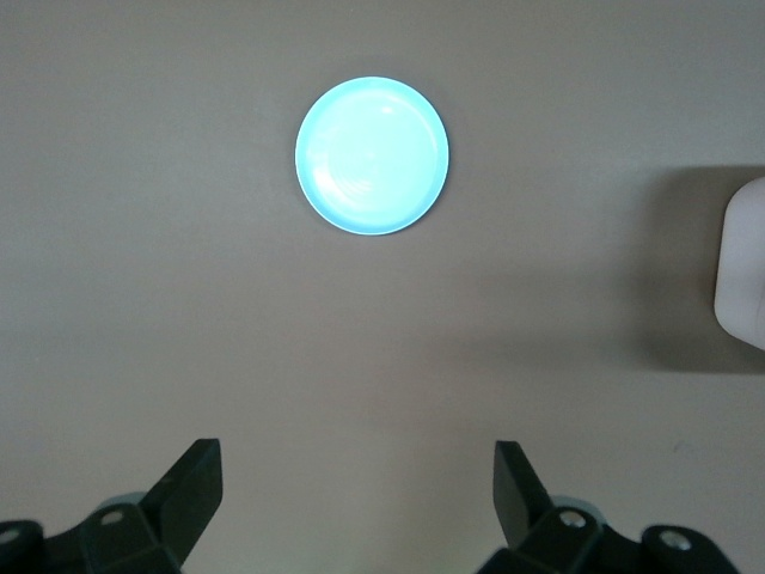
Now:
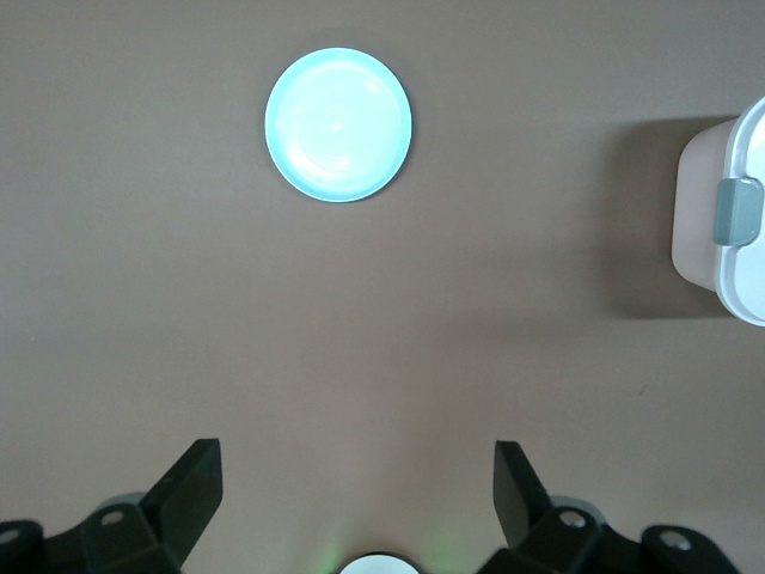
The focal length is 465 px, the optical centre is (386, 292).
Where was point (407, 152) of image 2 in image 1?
[441, 187]
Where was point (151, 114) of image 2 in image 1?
[177, 134]
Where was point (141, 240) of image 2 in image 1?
[158, 264]
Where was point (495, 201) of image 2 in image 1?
[531, 242]
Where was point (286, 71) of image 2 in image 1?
[321, 97]
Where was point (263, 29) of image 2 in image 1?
[299, 54]
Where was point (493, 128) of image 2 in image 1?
[532, 167]
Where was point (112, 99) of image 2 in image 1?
[139, 118]
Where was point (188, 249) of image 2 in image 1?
[206, 275]
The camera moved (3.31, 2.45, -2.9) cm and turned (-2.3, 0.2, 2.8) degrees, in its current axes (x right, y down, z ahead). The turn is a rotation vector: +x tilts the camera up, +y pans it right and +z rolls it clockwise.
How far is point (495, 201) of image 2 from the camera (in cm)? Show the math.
In image 1: (531, 242)
Lens distortion: small
With the camera's turn undone = (531, 242) rotated by (2.3, -0.2, -2.8) degrees = (527, 216)
Shift in x = 527 - 495 = 32 px
Pixels from centre = 527 - 386 = 141 px
Depth = (focal length × move right - pixels from centre × move ahead) / shift = (465 × 3.31 - 141 × (-2.9)) / 32 = (1539.15 - (-408.9)) / 32 = 1948.05 / 32 = 60.9 cm
